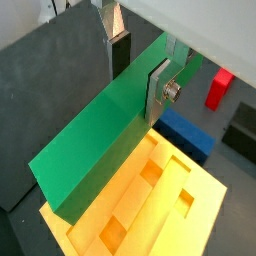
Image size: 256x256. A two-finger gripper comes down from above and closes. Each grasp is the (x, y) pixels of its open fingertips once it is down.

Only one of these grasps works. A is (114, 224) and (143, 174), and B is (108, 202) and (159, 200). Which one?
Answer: A

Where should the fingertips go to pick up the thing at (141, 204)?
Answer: [[121, 189], [146, 215]]

